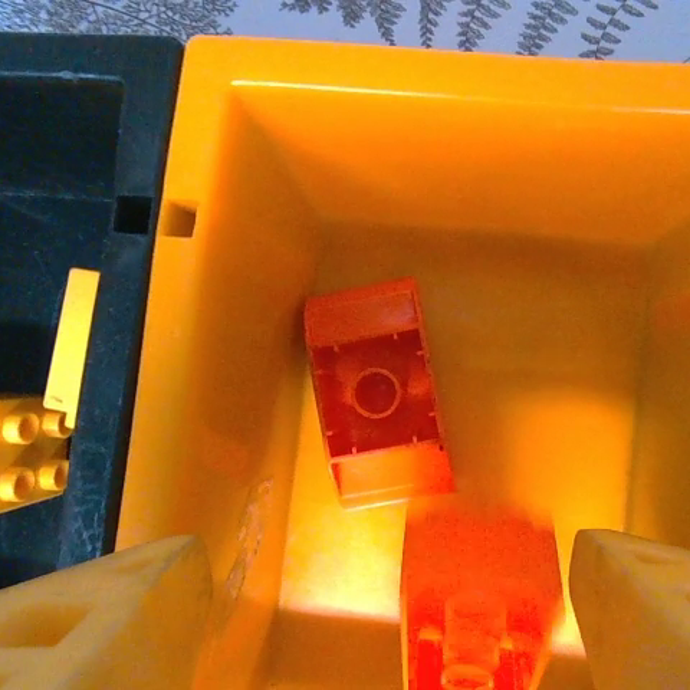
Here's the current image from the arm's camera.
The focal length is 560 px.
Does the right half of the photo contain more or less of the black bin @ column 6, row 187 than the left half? Less
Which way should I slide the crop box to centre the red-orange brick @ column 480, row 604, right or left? Right
